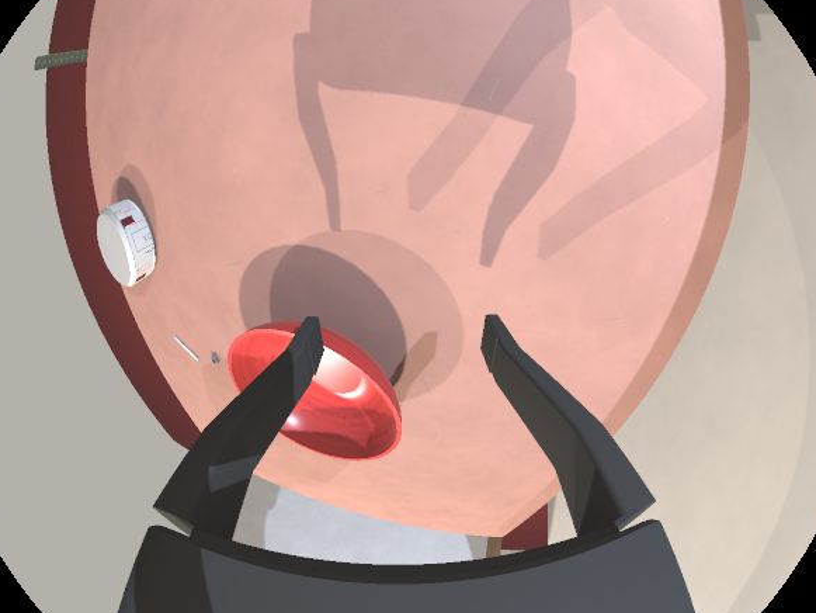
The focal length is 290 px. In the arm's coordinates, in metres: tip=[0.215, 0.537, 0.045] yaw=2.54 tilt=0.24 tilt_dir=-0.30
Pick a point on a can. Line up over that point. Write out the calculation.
Can: at (127, 242)
Going straight down, the gripper lands at: (419, 287)
Gap right in the picture ≈ -0.252 m
Gap up in the picture ≈ 0.040 m
Picture right, in the arm's axes = (cos(yaw), sin(yaw)) = (cos(2.54), sin(2.54)) = (-0.824, 0.566)
Picture up, in the arm's axes = (-sin(yaw), cos(yaw)) = (-0.566, -0.824)
Move = gap right × picture right + gap up × picture up = -0.252 × (-0.824, 0.566) + 0.040 × (-0.566, -0.824) = (0.185, -0.176) m
Target = tip + move = (0.215, 0.537) + (0.185, -0.176) = (0.400, 0.361) m
Length of the move = √(0.185² + (-0.176)²) = 0.255 m
Lined up before moving (within 0.02 m)? 0.255 ≥ 0.02, so no
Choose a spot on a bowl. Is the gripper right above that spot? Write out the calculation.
Bowl: at (332, 397)
Going straight down, the gripper lands at: (419, 287)
Gap right in the picture ≈ -0.074 m
Gap up in the picture ≈ -0.114 m
Picture right, in the arm's axes = (cos(yaw), sin(yaw)) = (cos(2.54), sin(2.54)) = (-0.824, 0.566)
Picture up, in the arm's axes = (-sin(yaw), cos(yaw)) = (-0.566, -0.824)
Move = gap right × picture right + gap up × picture up = -0.074 × (-0.824, 0.566) + (-0.114) × (-0.566, -0.824) = (0.126, 0.052) m
Target = tip + move = (0.215, 0.537) + (0.126, 0.052) = (0.341, 0.589) m
Length of the move = √(0.126² + 0.052²) = 0.136 m
Lined up (within 0.02 m)? 0.136 ≥ 0.02, so no
